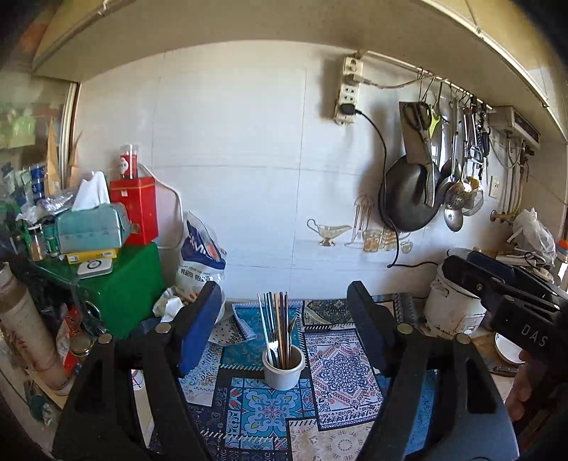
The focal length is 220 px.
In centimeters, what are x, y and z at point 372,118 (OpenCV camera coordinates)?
(24.4, -30.8, 52.0)

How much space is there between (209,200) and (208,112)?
0.818 ft

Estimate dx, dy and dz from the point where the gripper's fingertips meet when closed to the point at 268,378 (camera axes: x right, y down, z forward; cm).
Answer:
(-3.5, 29.9, 27.1)

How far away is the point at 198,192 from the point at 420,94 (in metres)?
0.743

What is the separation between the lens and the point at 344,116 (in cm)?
49.5

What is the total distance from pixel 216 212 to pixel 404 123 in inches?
22.61

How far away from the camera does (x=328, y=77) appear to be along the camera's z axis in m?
0.486

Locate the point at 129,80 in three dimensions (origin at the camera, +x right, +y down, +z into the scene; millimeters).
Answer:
(-507, -483, 451)

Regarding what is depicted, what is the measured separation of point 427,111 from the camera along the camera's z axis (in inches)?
16.96

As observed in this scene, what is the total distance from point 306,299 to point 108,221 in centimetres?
62.4

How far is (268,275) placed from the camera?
2.168 ft

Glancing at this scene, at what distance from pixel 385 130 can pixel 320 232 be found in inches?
14.02

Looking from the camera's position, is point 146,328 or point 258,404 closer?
point 258,404

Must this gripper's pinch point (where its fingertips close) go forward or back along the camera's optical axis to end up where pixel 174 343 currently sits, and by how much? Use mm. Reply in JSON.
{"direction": "back", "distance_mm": 57}

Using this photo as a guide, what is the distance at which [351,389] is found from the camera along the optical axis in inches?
16.01

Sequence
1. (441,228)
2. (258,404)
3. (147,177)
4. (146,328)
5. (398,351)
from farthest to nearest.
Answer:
(441,228) > (147,177) > (146,328) > (258,404) > (398,351)

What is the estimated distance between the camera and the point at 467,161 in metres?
0.459

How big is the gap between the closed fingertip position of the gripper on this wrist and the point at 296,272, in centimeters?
54.1

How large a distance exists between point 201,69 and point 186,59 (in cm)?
7.3

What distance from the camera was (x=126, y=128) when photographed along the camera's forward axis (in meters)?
0.502

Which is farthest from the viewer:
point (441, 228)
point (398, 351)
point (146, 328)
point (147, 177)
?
point (441, 228)

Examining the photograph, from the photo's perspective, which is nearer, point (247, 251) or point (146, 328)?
point (146, 328)

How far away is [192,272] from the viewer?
0.528 meters

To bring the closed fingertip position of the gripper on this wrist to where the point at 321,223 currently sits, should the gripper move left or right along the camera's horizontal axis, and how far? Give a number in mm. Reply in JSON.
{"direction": "right", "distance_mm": 104}

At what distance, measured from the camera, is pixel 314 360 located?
1.643 feet

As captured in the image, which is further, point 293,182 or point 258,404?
point 293,182

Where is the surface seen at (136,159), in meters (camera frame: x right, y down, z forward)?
(-0.427, -0.198, 0.501)
